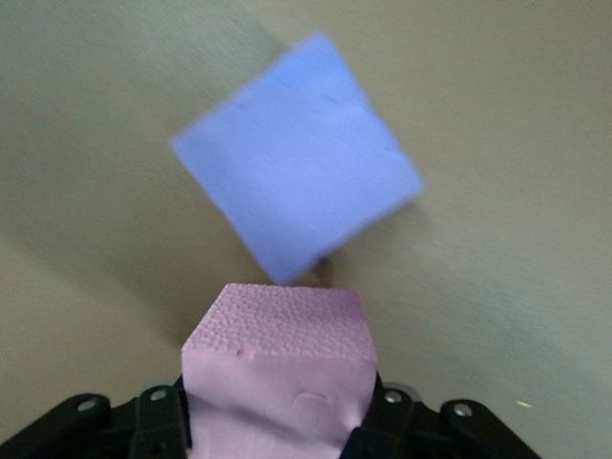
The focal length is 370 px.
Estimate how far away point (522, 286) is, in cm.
18.4
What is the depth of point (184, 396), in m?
0.119
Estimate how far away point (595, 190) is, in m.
0.174
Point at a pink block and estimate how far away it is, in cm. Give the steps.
Location: (279, 359)
Opposite edges: (183, 371), (375, 371)
Apparent size = 375 - 183 = 192 px
Physical size: about 5.9 cm
Distance = focal length * physical size / apparent size = 370 * 5.9 / 192 = 11.4 cm
